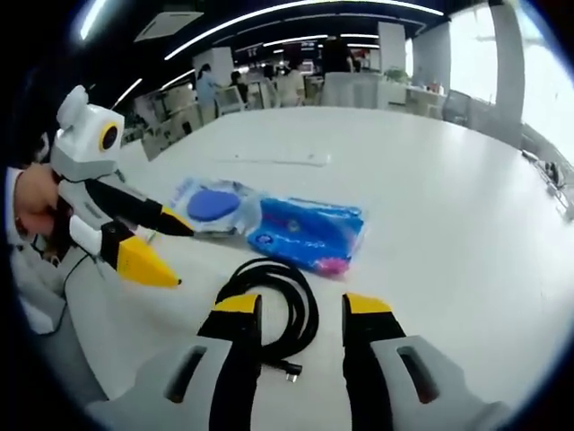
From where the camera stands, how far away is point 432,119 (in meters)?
0.66

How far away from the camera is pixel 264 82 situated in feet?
8.53

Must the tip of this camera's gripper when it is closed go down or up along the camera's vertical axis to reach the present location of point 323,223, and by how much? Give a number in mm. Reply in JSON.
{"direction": "up", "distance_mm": 39}

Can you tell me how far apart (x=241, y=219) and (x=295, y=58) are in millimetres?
3410

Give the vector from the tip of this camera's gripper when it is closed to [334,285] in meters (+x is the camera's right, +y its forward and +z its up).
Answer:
(0.028, 0.060, -0.026)

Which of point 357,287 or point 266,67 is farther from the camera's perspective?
point 266,67

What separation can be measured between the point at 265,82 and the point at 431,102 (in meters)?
2.75

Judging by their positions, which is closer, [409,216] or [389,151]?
[409,216]

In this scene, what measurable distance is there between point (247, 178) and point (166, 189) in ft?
0.77

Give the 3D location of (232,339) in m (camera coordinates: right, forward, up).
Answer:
(-0.027, 0.062, -0.054)

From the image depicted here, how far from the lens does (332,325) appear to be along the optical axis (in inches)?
6.08

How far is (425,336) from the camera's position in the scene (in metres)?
0.12

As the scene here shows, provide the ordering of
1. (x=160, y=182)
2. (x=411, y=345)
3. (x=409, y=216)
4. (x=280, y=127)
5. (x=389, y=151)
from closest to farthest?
(x=411, y=345) → (x=409, y=216) → (x=389, y=151) → (x=160, y=182) → (x=280, y=127)

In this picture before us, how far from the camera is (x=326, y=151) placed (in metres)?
0.42

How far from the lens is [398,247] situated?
21.0cm

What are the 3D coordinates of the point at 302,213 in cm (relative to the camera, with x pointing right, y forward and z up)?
(0.7, 23.2, -0.5)

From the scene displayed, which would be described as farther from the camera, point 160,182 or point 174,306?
point 160,182

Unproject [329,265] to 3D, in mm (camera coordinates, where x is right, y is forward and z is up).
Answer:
(35, 195, -60)

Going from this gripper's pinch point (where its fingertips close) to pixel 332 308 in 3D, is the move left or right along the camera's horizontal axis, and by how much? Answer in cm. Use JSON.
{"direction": "right", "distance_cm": 2.4}

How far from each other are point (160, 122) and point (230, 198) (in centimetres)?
524.1

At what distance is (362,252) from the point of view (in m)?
0.21

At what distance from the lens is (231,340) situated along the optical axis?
61 mm

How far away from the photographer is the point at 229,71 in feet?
11.93

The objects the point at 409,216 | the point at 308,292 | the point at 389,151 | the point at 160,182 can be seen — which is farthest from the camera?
the point at 160,182

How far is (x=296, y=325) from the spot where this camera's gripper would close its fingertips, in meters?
0.06

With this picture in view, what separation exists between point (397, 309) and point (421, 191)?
21.8 centimetres

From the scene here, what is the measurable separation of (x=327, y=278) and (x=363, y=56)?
5880 mm
